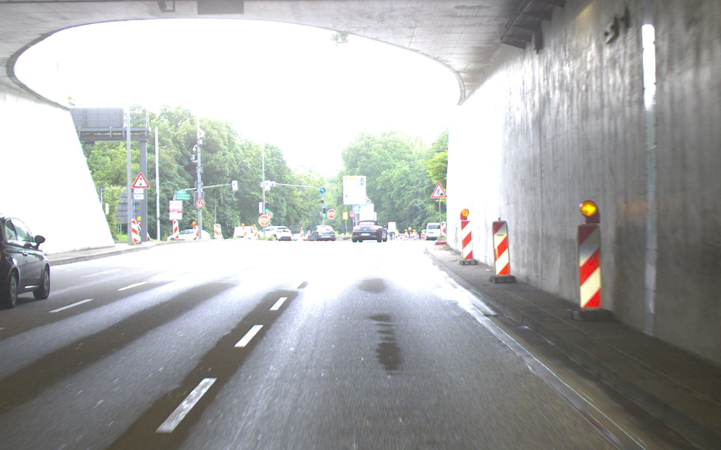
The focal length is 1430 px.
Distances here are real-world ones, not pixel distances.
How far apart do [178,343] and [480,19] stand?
13441mm

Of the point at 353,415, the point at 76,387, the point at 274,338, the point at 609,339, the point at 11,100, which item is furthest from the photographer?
the point at 11,100

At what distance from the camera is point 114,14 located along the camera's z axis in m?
26.0

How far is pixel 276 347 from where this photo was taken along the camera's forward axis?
15.5 metres

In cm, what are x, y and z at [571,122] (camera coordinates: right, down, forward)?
(327, -157, 2203)

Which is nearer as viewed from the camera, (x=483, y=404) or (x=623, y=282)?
(x=483, y=404)

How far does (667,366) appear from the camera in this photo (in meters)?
12.1

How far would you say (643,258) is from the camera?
53.0 feet

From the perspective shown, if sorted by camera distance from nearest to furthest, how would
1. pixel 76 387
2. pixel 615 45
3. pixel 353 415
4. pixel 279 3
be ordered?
pixel 353 415
pixel 76 387
pixel 615 45
pixel 279 3

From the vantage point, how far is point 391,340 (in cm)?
1616

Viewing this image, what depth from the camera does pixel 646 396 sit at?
11.1m

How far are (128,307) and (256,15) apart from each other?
7.29m

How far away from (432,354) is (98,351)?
3.55 meters

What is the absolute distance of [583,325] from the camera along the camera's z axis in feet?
53.5

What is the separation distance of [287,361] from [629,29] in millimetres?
6032

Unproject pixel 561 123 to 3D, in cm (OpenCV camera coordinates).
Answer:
(326, -164, 2307)

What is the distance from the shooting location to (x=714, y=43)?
41.7 feet

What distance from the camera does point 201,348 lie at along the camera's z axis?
15.3 m

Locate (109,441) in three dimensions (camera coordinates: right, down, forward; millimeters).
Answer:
(-1652, 1416, 9391)

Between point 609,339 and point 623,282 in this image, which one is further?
point 623,282

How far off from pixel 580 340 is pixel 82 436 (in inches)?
263

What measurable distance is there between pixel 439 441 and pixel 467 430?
1.61ft

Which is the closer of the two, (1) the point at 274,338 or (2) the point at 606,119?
(1) the point at 274,338
